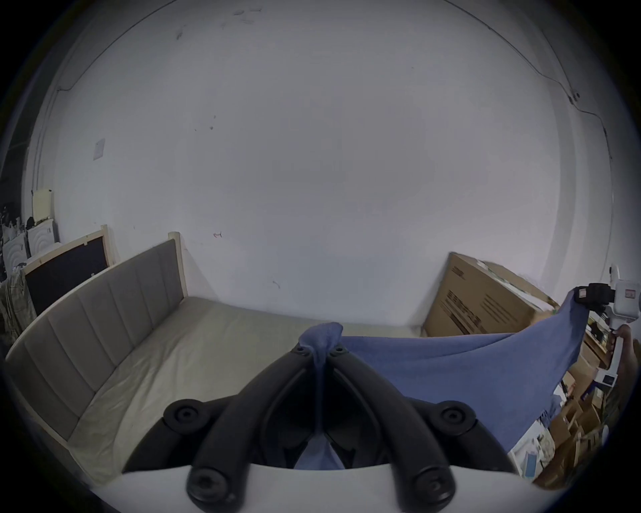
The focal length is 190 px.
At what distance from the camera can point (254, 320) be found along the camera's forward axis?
0.915m

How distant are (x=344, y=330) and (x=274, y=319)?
37.1 cm

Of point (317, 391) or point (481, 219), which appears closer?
point (317, 391)

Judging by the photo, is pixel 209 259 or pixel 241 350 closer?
pixel 241 350

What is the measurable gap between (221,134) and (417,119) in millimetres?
958

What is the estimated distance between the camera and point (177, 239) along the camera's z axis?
85.6 cm

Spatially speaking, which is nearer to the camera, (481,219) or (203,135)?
(203,135)

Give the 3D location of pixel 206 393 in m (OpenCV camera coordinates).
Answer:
(-0.397, 0.474, 0.469)

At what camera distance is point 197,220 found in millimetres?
854

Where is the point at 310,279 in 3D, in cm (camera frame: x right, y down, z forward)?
(-5.4, 11.2, 96.0)

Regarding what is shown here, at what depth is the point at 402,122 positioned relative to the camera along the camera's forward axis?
697 mm

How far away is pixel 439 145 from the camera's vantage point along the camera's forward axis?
723mm

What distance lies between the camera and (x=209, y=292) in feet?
3.250

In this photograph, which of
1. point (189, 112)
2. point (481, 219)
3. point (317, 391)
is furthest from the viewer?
point (481, 219)

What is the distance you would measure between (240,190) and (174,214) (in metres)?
0.444

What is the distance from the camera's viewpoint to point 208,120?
0.681 meters

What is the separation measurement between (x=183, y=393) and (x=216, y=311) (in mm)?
521

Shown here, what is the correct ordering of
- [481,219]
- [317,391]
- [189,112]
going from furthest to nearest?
[481,219], [189,112], [317,391]

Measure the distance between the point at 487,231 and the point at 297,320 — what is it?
4.119 ft

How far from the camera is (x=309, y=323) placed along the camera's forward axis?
0.966 meters

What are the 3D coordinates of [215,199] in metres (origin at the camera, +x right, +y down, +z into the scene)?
(-0.524, -0.289, 0.822)

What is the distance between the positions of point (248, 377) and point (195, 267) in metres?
0.692

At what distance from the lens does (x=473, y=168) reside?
74.7cm
